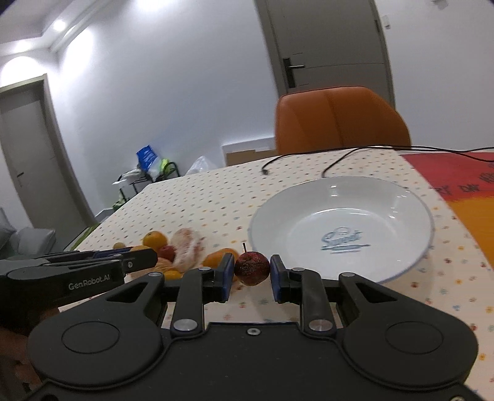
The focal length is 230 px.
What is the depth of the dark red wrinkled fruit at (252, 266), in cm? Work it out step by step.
Physical size: about 2.0 cm
Opposite edges: (238, 278), (265, 257)
Apparent size = sqrt((265 - 238)^2 + (278 - 257)^2) = 34 px
Depth = focal length * physical size / apparent size = 230 * 2.0 / 34 = 13.5 cm
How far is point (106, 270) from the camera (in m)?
0.125
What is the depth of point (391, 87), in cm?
133.2
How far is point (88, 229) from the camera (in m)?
2.260
